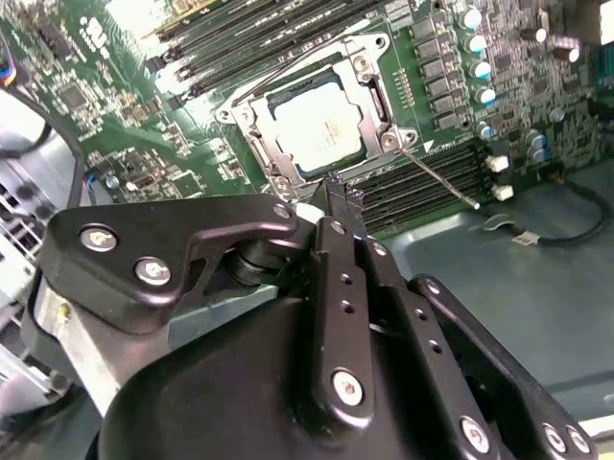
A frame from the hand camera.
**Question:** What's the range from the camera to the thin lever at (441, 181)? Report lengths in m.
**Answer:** Approx. 0.236 m.

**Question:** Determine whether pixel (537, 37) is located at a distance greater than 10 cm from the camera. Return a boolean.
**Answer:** True

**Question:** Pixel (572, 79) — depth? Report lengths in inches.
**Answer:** Approx. 8.1 in.

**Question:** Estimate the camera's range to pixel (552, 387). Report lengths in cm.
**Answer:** Approx. 14.4 cm.

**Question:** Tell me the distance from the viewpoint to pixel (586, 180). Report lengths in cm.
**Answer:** Approx. 22.3 cm.

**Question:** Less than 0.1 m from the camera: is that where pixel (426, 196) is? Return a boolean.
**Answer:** False

